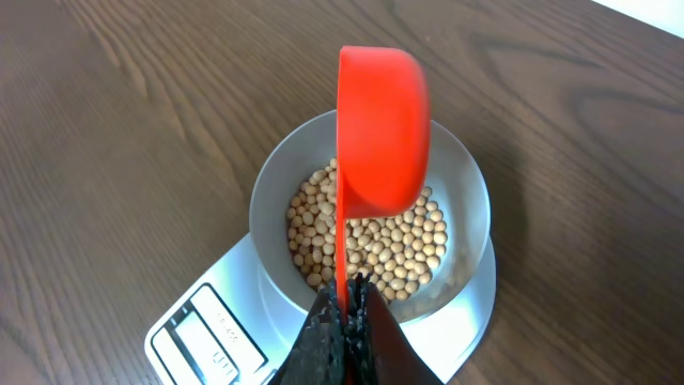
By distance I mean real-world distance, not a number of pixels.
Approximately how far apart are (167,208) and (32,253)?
4.69 inches

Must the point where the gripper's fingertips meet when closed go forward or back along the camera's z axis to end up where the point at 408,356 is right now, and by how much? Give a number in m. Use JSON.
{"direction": "back", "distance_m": 0.035}

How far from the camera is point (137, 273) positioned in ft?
0.875

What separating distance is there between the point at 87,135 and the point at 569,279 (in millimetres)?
422

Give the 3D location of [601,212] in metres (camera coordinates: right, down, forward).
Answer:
(0.183, 0.015, 0.239)

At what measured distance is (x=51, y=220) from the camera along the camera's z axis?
0.296 m

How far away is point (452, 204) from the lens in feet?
0.645

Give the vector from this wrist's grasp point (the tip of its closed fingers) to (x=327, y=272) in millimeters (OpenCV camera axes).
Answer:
(-6, 11, 101)

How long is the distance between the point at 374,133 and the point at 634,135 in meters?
0.269

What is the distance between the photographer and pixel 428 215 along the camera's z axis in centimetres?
20.9

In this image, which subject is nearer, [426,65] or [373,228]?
[373,228]

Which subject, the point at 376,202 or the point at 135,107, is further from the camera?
the point at 135,107

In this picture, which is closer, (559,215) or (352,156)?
(352,156)

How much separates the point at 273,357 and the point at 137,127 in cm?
25.0

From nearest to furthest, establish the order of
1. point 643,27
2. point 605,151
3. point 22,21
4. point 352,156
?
1. point 352,156
2. point 605,151
3. point 643,27
4. point 22,21

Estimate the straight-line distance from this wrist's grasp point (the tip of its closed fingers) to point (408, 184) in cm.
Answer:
4.2

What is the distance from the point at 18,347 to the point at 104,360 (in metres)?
0.072

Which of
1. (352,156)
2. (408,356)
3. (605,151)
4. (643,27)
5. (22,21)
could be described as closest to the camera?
(408,356)

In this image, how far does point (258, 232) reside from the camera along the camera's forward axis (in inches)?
7.00

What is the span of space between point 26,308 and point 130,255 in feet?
0.289

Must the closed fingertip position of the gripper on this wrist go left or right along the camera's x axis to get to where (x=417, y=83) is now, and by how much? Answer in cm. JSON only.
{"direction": "right", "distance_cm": 2.3}

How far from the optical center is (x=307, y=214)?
207mm

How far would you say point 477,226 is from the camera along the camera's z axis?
0.548ft

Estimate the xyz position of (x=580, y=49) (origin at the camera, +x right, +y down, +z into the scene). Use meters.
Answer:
(0.208, -0.121, 0.296)

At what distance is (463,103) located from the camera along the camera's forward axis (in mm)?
289

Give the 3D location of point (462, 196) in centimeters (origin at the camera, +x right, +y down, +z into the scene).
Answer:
(6.5, 0.3, 18.3)

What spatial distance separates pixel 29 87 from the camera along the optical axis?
370 millimetres
